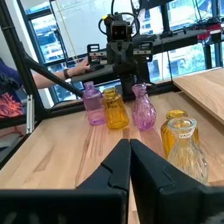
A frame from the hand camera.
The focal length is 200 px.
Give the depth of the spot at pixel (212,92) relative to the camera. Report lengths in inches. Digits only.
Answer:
20
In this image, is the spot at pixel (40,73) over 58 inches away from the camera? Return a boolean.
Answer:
False
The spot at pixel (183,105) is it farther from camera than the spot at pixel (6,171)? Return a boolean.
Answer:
True
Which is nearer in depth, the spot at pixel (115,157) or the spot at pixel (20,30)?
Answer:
spot at pixel (115,157)
